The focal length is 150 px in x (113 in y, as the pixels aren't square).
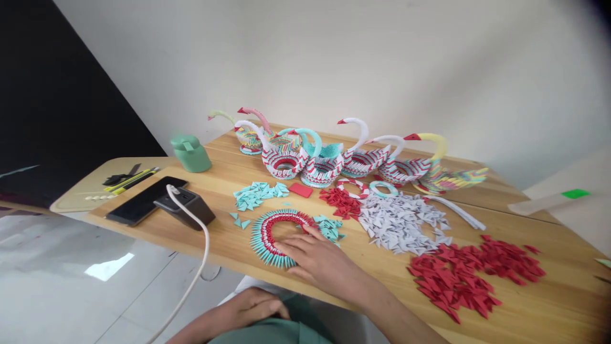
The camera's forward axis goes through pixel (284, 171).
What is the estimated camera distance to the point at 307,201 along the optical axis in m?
0.41

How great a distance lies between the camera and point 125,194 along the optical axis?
0.38m

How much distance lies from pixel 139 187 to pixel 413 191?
0.80m

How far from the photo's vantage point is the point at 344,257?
9.45 inches

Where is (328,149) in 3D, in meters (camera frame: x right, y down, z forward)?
(0.158, -0.105, 0.544)

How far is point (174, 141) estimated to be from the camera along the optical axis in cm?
37.9

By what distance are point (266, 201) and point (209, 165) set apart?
250 mm

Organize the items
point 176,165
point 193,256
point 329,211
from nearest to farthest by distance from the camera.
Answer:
point 193,256, point 329,211, point 176,165

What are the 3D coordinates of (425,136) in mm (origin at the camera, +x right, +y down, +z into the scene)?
(391, -127, 417)

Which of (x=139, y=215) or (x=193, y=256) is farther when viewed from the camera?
(x=139, y=215)

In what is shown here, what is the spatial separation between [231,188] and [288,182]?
6.56 inches

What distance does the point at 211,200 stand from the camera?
387 mm

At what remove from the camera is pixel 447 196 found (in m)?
0.48

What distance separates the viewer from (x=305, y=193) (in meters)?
0.43

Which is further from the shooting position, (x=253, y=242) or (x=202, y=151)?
(x=202, y=151)

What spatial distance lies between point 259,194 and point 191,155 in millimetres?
229

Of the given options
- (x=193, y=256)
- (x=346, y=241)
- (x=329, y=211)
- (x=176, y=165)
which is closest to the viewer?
(x=193, y=256)

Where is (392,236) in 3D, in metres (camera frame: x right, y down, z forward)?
(0.248, 0.200, 0.345)

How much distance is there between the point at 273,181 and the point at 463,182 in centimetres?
54.6

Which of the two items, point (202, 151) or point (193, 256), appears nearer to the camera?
point (193, 256)

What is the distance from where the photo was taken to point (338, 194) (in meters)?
0.42

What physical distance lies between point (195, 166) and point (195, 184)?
0.07 m

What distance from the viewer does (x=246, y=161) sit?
0.54 m
